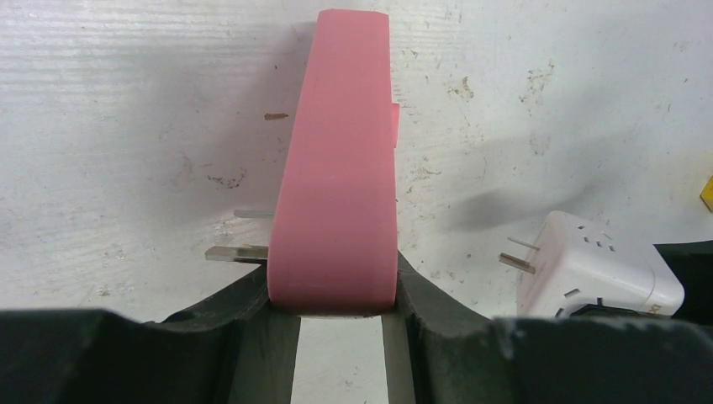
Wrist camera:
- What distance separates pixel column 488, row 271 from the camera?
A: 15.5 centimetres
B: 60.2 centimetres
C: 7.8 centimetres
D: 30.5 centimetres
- D
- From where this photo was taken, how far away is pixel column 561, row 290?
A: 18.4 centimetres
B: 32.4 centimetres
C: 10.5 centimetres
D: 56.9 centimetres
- A
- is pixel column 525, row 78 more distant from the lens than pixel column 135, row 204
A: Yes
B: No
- A
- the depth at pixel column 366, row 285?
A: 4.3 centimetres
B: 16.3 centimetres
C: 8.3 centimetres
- C
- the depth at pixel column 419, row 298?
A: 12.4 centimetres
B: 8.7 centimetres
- B
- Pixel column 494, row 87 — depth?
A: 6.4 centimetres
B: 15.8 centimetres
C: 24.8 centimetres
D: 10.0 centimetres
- C
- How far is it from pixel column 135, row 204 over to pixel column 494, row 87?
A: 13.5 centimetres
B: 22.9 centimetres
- B
